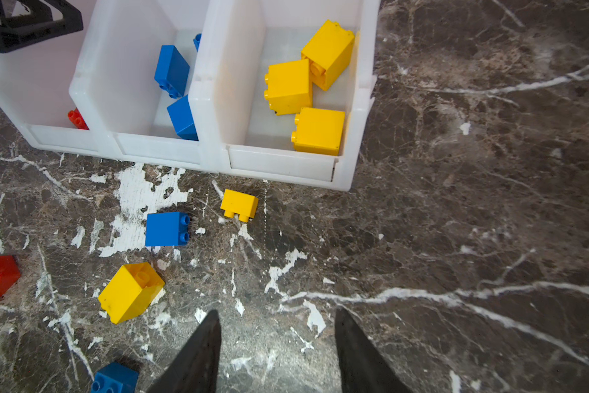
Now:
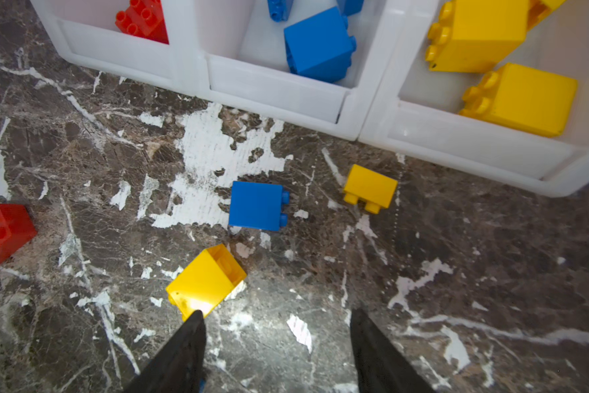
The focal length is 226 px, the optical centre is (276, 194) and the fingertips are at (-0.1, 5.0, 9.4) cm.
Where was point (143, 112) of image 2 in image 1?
[93, 174]
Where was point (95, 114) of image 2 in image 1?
[61, 181]
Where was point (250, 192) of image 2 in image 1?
[158, 220]
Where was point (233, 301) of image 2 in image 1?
[156, 305]
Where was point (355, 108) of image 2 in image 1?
[204, 154]
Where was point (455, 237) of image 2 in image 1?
[306, 230]
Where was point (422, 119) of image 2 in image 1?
[247, 154]
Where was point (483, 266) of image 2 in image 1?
[327, 249]
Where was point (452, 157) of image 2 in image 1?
[278, 176]
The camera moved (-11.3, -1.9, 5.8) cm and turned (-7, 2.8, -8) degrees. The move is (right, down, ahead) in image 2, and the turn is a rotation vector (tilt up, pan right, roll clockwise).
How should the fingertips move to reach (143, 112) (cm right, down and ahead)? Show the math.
Same point in image 1: (93, 174)
Lens distortion: small
With the camera's turn undone = (93, 174) rotated by (7, -2.8, 8) degrees = (76, 116)
Disparity in x = 76 - 143 = -67 px
Pixels from centre = 76 - 276 = -200 px
Depth = (focal length * move right - pixels from centre * move ahead) / disparity = (226 * (-11.3) - (-200) * 5.8) / (-67) = (-2553.8 - (-1160)) / (-67) = -1393.8 / (-67) = 20.8 cm
Right of the camera ~ -12.3 cm
Down from the camera ~ -7.1 cm
Offset = (right, down, depth) - fingertips = (-12.3, -7.1, 20.8) - (-0.1, 5.0, 9.4) = (-12.2, -12.1, 11.4) cm
Between the fingers? no
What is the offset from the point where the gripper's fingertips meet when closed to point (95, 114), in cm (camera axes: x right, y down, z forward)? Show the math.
Same point in image 1: (61, 181)
Lens distortion: small
With the camera's turn undone = (61, 181) rotated by (7, -2.8, 8) degrees = (40, 119)
Disparity in x = 40 - 95 = -55 px
Pixels from centre = 40 - 276 = -236 px
Depth = (focal length * move right - pixels from centre * move ahead) / disparity = (226 * (-11.3) - (-236) * 5.8) / (-55) = (-2553.8 - (-1368.8)) / (-55) = -1185 / (-55) = 21.5 cm
Right of the camera ~ -17.3 cm
Down from the camera ~ -7.2 cm
Offset = (right, down, depth) - fingertips = (-17.3, -7.2, 21.5) - (-0.1, 5.0, 9.4) = (-17.2, -12.2, 12.1) cm
Between the fingers? no
